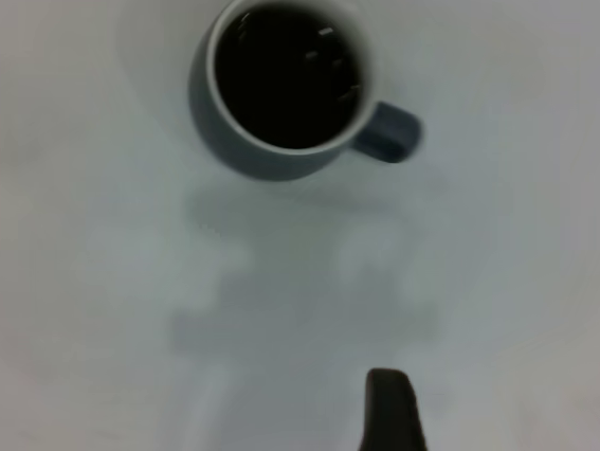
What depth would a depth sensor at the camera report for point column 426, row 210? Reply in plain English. Somewhere near 40 cm.
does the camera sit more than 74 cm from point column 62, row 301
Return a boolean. False
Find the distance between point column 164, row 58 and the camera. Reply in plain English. 37 cm or so.
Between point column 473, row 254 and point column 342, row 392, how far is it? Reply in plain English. roughly 12 cm
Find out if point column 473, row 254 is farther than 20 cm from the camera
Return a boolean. True
